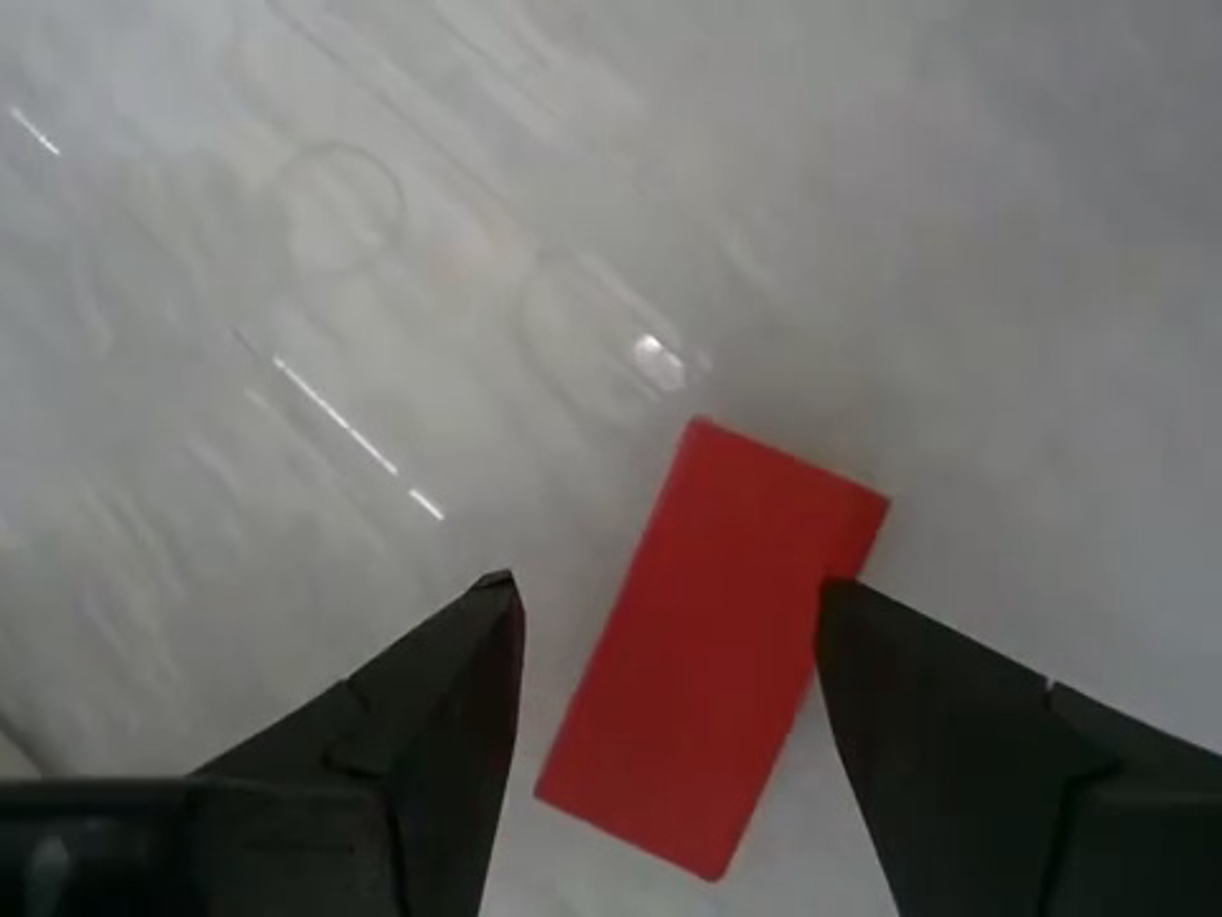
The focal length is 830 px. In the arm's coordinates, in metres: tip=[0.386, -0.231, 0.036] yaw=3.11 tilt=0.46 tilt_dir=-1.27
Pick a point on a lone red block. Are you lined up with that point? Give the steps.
Lone red block: at (711, 632)
Where the gripper would land: (677, 605)
Error right in the image: about 0.004 m
Error up in the image: about -0.004 m
Image right, in the arm's axes = (cos(yaw), sin(yaw)) = (cos(3.11), sin(3.11)) = (-1.000, 0.032)
Image up, in the arm's axes = (-sin(yaw), cos(yaw)) = (-0.032, -1.000)
Move = error right * image right + error up * image up = 0.004 * (-1.000, 0.032) + (-0.004) * (-0.032, -1.000) = (-0.004, 0.004) m
New position = tip + move = (0.386, -0.231) + (-0.004, 0.004) = (0.382, -0.227) m
Distance to move = sqrt((-0.004)^2 + 0.004^2) = 0.006 m
Lined up (within 0.02 m)? 0.006 < 0.02, so yes
